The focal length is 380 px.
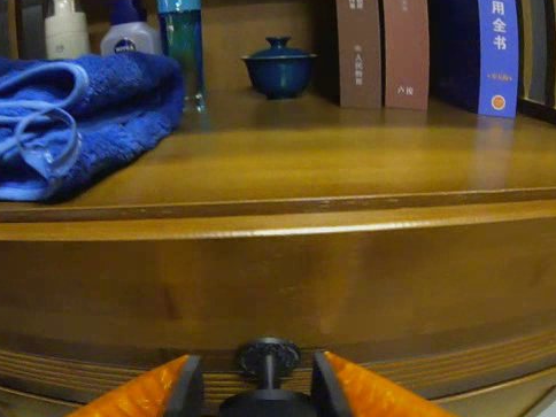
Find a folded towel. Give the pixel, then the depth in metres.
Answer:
[24,128], 0.118 metres

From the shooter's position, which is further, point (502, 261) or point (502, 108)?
point (502, 108)

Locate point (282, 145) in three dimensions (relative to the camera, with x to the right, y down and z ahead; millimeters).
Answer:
(2, -38, 196)

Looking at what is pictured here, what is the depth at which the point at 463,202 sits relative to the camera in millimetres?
129

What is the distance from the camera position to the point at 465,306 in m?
0.133

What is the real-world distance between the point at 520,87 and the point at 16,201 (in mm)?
416

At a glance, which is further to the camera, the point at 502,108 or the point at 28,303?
the point at 502,108

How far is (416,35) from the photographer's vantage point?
0.875 feet

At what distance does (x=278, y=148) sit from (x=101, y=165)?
0.087 metres

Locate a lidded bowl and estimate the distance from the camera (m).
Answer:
(280, 69), 0.319 m

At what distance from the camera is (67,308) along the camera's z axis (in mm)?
127

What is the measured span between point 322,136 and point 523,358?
0.598ft

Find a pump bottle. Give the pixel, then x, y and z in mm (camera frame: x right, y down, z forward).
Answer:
[66, 17], at (-201, -214, 276)

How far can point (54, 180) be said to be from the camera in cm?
12.6

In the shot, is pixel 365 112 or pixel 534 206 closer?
pixel 534 206

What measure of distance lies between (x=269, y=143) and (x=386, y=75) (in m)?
0.156

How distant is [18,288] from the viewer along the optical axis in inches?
4.82

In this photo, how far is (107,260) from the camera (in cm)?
11.8

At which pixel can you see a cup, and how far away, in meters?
[183,37], 0.292 meters

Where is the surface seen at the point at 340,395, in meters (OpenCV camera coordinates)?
(0.020, 0.065, 0.100)

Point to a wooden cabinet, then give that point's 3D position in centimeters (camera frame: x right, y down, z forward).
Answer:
(270, 277), at (-0.2, 2.6, 12.3)

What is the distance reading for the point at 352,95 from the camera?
299mm
